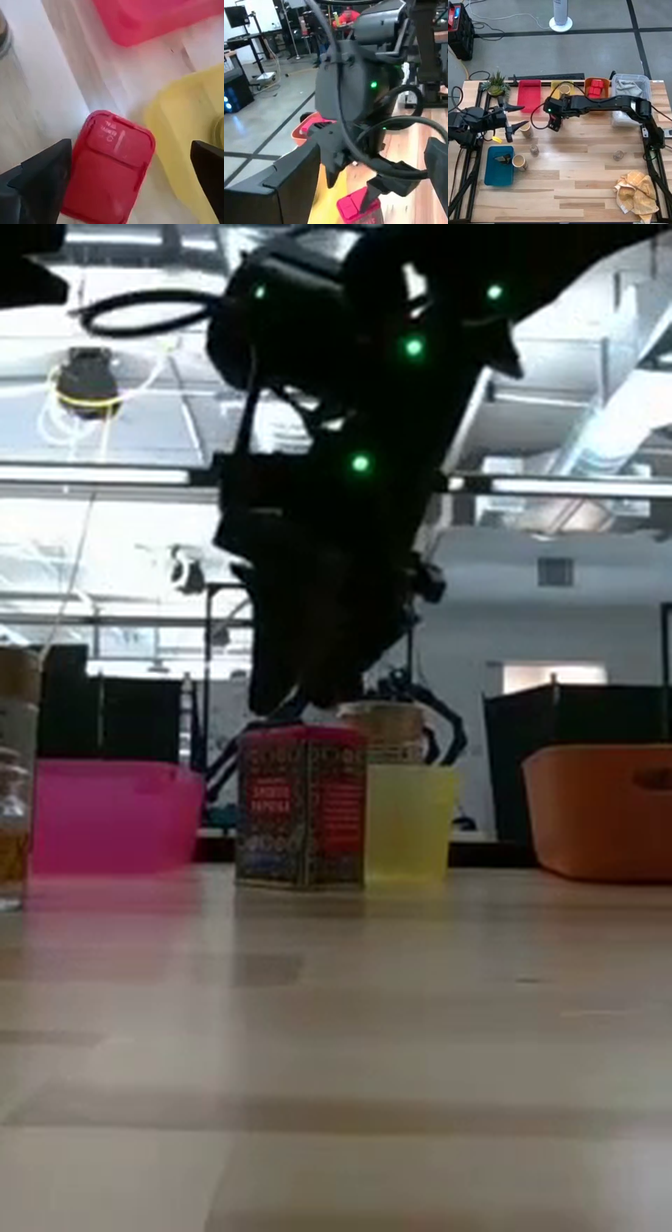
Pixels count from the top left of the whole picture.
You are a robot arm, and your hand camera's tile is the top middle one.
lateral correction for the tin at pixel (349, 208): 0.017 m left
Wrist-cam up/down from the gripper axis toward the tin at pixel (349, 208): Down
fingertip plane to the tin at pixel (349, 208): 0.152 m
